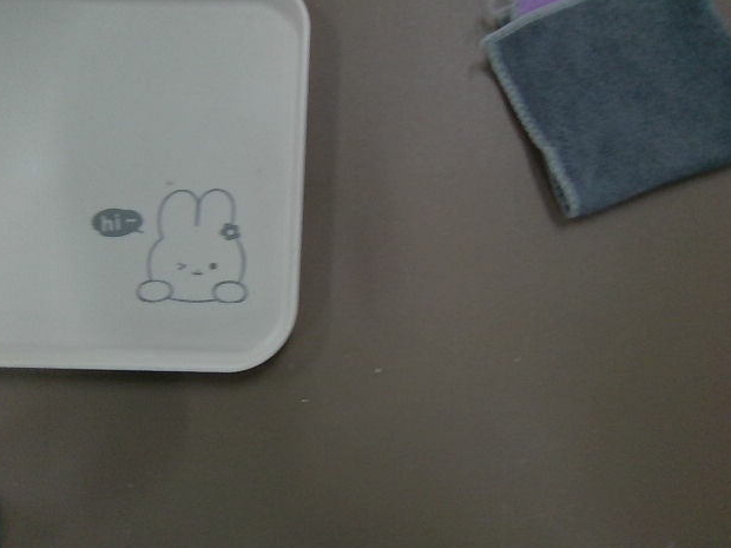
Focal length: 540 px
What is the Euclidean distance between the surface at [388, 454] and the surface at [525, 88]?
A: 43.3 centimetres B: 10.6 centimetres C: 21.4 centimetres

C

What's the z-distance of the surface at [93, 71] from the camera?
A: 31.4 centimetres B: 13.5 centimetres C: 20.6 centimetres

A

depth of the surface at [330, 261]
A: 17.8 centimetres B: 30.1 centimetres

B

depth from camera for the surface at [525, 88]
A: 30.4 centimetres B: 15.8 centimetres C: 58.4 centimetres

A

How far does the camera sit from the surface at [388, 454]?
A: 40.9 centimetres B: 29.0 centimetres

B

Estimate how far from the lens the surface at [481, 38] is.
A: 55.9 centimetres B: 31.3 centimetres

B

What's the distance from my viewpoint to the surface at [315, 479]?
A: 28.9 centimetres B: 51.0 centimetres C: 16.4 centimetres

A

